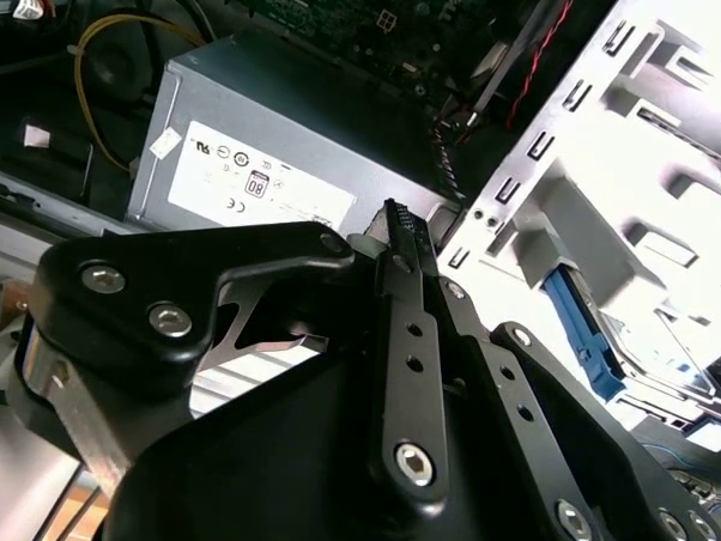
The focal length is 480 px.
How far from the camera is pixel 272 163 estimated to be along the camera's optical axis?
0.684 feet

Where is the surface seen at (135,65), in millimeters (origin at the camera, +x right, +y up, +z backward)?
(-158, 144, -329)

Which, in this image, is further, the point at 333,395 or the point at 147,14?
the point at 147,14

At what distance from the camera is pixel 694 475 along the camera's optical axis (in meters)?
1.830

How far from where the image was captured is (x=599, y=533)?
0.209 feet

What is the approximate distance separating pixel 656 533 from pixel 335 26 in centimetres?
31.1

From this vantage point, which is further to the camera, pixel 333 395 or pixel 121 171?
pixel 121 171

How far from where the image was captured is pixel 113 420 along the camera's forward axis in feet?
0.215

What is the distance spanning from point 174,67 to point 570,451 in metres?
0.191

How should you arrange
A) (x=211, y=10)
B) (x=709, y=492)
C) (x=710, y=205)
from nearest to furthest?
(x=211, y=10)
(x=710, y=205)
(x=709, y=492)

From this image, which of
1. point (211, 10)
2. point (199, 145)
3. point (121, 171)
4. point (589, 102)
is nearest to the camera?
point (589, 102)

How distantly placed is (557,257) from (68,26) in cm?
36.6

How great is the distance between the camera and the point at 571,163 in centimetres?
35.6

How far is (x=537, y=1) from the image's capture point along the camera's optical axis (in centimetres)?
18.1

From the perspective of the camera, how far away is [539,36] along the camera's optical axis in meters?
0.174

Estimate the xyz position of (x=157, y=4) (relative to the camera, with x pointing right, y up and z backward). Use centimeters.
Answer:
(-13.4, 17.6, -30.7)

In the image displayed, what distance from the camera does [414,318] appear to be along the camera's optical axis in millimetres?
97

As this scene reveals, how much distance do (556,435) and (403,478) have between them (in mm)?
47

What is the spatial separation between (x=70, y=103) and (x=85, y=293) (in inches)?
12.44

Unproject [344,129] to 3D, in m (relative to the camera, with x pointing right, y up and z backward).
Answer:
(-0.007, 0.065, -0.219)

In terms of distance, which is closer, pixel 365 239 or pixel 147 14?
pixel 365 239

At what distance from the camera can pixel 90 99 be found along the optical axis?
0.338m
